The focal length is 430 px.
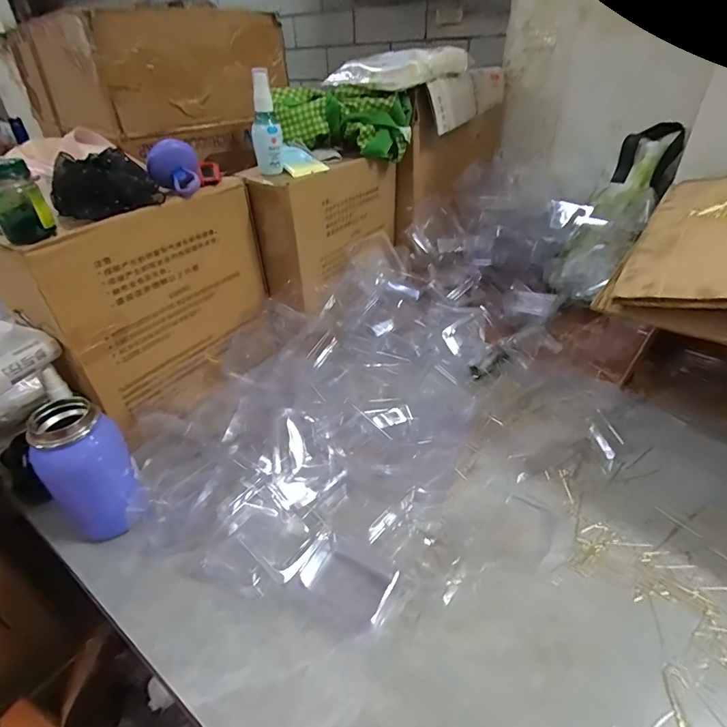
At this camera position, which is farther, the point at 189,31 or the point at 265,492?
the point at 189,31

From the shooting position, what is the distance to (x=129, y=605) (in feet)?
1.287

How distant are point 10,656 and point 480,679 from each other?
0.631 m

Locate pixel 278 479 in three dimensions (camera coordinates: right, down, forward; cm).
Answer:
(-9.2, 12.6, 46.4)

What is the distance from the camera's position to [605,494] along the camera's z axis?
47.2cm

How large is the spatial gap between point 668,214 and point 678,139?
1.051 ft

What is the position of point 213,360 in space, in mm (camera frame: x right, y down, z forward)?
(-217, -4, 617)

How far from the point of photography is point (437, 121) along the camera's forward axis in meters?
0.703

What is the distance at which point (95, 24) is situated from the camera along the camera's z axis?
23.67 inches

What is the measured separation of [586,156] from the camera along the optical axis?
2.867 ft

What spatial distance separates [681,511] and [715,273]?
247 millimetres

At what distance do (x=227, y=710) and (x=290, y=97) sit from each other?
767 millimetres

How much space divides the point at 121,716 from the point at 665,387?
3.013 feet

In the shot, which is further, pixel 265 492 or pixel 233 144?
pixel 233 144

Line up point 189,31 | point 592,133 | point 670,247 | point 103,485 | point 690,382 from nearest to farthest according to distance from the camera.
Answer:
point 103,485
point 670,247
point 690,382
point 189,31
point 592,133

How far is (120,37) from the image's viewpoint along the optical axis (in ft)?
2.014

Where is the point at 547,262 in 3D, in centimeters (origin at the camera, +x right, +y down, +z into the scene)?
(34.4, -18.8, 80.1)

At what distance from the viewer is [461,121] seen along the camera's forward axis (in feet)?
2.493

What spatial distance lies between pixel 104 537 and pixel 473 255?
0.669 metres

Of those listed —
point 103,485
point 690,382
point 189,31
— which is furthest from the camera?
point 189,31

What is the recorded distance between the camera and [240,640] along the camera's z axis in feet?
1.192

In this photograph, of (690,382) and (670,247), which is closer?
(670,247)

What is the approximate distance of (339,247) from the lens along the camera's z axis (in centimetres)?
68.4
